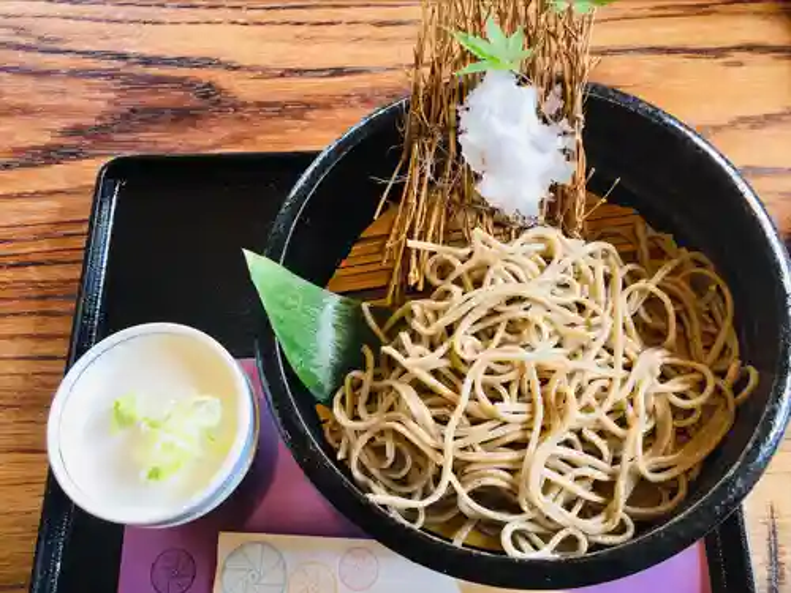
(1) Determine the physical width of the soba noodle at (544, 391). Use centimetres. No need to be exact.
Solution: 16 centimetres.
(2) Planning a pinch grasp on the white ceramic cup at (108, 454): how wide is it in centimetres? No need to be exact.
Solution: 8 centimetres.
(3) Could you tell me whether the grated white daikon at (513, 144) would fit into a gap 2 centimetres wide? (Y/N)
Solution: N.
